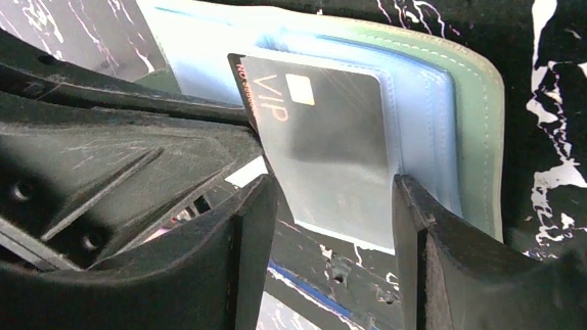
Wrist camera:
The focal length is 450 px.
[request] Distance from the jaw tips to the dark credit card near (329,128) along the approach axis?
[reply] 0.011m.
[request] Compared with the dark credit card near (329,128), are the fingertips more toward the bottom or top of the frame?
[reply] Bottom.
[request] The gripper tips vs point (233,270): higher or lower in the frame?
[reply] Higher.
